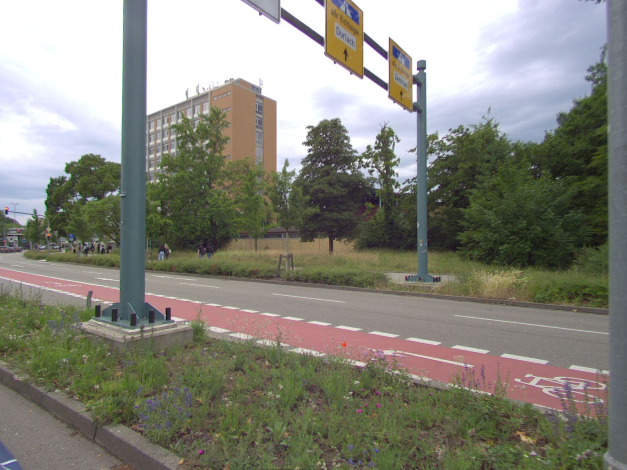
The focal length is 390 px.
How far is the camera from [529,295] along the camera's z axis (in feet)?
37.1

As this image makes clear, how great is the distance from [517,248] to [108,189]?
245 feet

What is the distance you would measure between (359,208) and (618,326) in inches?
956

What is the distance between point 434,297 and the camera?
12.5 m

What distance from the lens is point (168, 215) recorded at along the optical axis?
42.5 meters

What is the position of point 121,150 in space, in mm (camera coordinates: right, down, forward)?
(-2570, -1093, 5063)

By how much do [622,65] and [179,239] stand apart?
50.6 m

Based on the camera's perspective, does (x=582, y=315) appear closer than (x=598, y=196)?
Yes

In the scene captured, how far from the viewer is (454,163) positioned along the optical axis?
105ft

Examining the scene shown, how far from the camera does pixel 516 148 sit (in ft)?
90.4

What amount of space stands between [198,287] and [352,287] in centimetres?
650

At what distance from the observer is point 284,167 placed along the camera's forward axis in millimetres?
18308

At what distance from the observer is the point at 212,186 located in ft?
134

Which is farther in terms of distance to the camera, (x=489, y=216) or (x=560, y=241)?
(x=489, y=216)

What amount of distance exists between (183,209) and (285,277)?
99.3 ft

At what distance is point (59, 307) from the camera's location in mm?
9369

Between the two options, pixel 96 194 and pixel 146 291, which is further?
pixel 96 194

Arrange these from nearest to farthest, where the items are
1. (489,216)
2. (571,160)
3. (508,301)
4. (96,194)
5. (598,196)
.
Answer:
(508,301) → (489,216) → (598,196) → (571,160) → (96,194)

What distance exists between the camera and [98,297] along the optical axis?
11.8 m

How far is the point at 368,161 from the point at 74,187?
66420 millimetres

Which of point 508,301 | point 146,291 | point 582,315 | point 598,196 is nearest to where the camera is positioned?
point 582,315

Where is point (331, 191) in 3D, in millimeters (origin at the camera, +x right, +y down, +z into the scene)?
(1281, -3134, 29067)

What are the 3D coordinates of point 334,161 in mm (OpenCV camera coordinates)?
(1580, -5576, 30562)
